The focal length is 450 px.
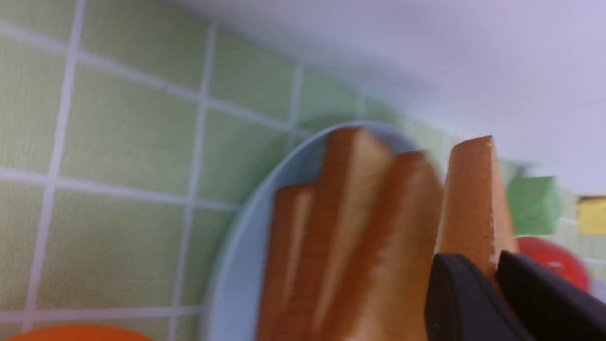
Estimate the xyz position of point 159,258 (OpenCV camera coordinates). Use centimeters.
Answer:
(-5.1, 3.1, 16.0)

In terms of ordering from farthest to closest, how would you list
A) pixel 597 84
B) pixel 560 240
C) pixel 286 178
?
pixel 560 240, pixel 597 84, pixel 286 178

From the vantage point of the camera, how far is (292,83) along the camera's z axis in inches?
8.19

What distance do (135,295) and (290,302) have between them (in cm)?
5.7

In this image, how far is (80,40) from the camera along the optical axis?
0.463 ft

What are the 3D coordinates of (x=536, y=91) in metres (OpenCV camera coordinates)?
(0.121, -0.041, 0.237)

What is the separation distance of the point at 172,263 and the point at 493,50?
15.7 cm

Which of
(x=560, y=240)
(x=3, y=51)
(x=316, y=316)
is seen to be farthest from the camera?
(x=560, y=240)

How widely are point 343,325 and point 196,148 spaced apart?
8.5 centimetres

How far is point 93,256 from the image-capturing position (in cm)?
14.4

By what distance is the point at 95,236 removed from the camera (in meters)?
0.145

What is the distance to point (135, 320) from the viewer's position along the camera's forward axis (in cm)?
15.4

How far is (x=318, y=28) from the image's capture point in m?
0.192

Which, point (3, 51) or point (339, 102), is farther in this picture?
point (339, 102)

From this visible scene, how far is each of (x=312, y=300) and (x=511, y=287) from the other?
8.5 centimetres

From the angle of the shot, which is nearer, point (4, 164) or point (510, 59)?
point (4, 164)

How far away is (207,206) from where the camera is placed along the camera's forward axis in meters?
0.175

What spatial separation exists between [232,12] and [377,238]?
10.7 centimetres

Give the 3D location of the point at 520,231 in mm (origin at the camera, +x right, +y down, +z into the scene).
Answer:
(178, 50, 373)

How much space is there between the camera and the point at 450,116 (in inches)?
11.50

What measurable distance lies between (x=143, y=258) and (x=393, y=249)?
0.308 feet

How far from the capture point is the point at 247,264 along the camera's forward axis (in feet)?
0.585
